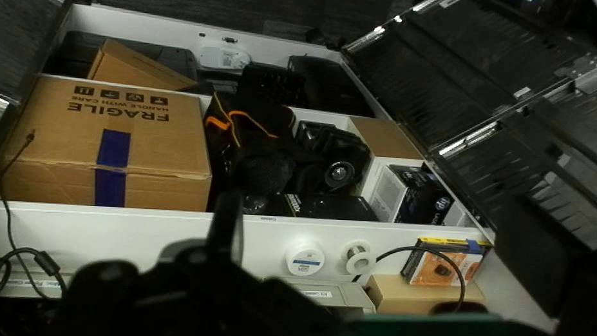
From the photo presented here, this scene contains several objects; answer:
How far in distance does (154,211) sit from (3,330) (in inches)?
9.88

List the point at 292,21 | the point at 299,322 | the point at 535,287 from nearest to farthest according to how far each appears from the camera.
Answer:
the point at 299,322 < the point at 535,287 < the point at 292,21

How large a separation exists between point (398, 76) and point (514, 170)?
1.631ft

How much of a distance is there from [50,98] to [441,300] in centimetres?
83.4

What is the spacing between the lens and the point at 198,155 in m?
0.870

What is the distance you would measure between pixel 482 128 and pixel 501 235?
955 mm

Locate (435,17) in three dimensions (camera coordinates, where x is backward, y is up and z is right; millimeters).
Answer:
(-1475, 457, 417)

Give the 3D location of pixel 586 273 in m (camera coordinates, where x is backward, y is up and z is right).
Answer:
(-0.107, -0.024, 0.064)

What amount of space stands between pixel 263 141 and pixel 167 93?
270mm

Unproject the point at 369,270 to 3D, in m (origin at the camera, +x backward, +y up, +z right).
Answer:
(-0.865, -0.188, 0.131)

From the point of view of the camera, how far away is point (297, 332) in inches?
3.20

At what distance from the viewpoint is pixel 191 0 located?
1.568 meters

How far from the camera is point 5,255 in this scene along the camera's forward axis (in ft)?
1.982

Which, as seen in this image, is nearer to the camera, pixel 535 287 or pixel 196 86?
pixel 535 287

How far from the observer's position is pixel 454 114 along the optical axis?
1.128 metres

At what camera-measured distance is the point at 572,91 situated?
1.015 metres

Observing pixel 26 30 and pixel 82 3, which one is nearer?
pixel 26 30

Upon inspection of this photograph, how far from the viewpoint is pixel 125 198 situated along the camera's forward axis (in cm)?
80.3

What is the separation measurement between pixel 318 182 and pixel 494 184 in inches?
14.11

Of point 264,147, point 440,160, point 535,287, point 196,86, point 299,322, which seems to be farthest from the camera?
point 196,86

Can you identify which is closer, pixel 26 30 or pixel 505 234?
pixel 505 234

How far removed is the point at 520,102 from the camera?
3.442 feet

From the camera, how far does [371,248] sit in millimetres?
848
